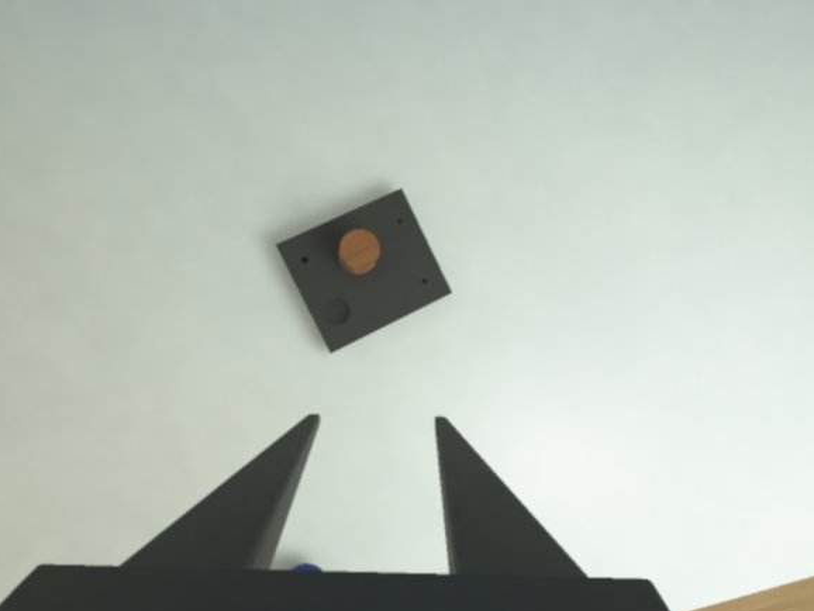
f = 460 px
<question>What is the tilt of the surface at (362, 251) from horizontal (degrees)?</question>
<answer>0</answer>
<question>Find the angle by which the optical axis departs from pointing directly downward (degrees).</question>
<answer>11</answer>
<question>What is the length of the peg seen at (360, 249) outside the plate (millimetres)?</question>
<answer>26</answer>
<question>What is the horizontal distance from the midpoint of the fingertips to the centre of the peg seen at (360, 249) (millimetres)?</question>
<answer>109</answer>
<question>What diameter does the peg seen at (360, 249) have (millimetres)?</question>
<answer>34</answer>
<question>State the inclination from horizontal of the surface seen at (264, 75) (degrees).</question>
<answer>0</answer>
